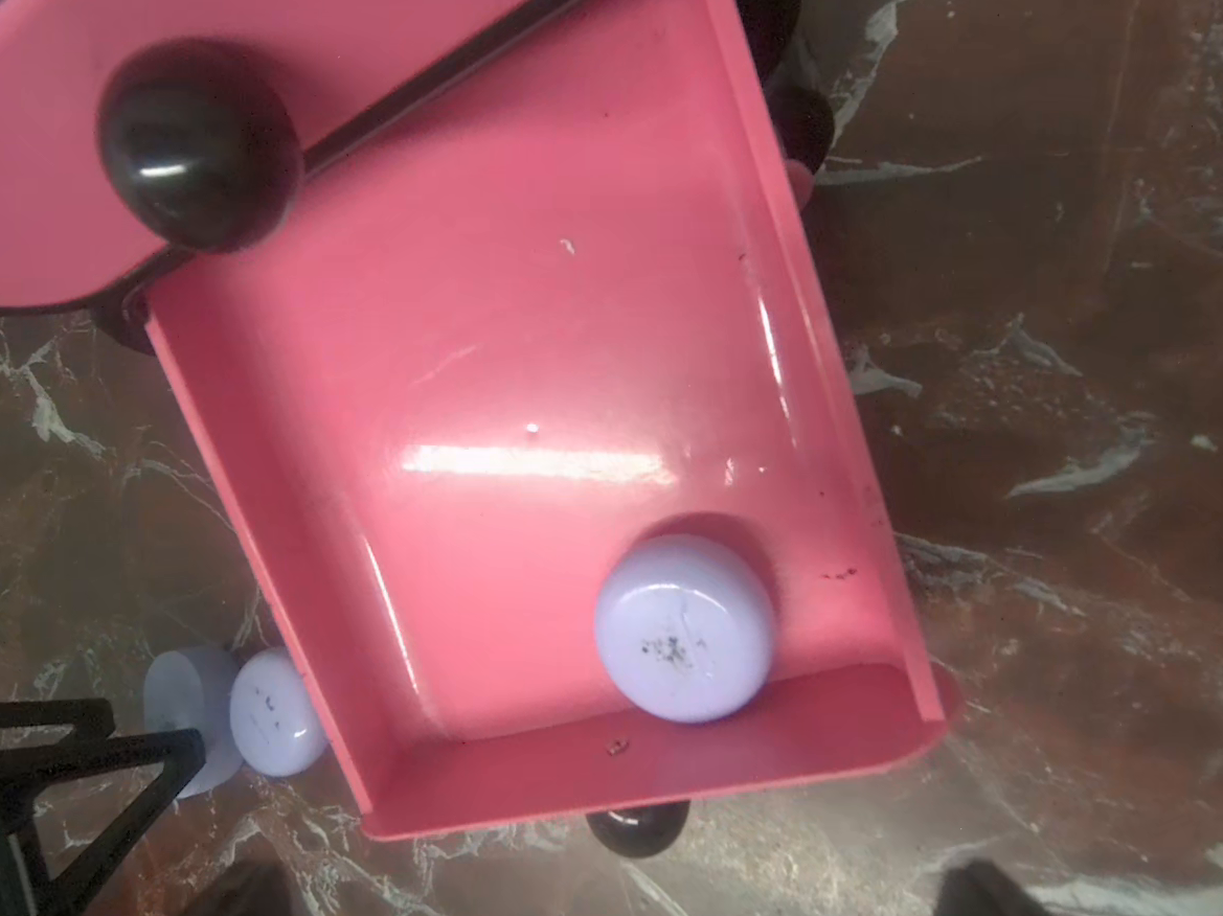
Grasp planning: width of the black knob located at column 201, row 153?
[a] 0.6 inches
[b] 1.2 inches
[b]

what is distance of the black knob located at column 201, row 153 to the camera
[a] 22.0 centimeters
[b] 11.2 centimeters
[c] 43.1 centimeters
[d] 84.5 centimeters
[b]

